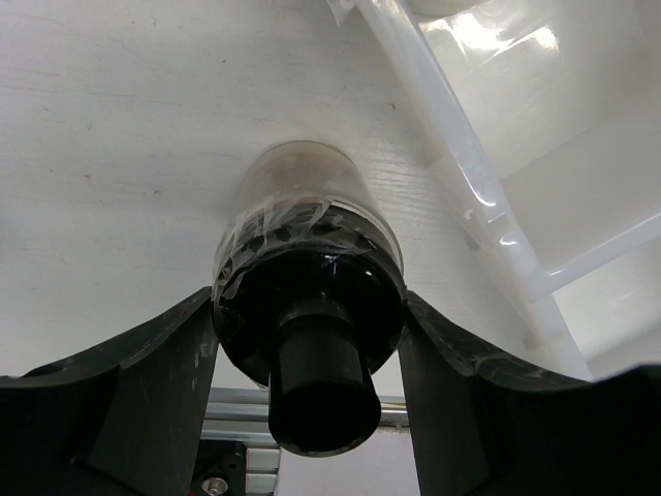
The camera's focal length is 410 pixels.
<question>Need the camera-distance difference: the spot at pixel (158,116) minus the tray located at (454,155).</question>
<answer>Approximately 0.065 m.</answer>
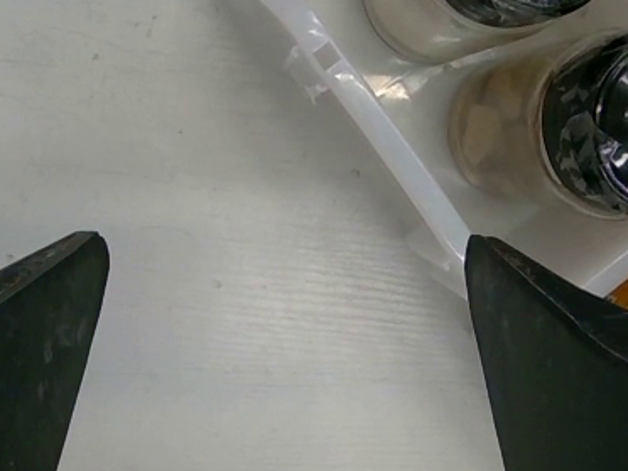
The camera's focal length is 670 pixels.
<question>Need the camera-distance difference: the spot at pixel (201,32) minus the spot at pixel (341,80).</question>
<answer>Approximately 0.063 m.</answer>
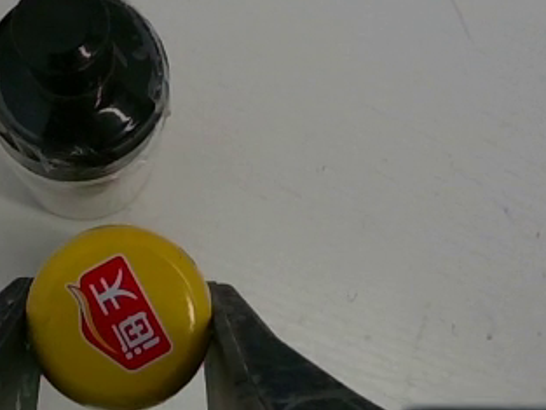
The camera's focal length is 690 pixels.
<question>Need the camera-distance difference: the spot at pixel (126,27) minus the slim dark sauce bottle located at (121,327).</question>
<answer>Approximately 0.085 m.</answer>
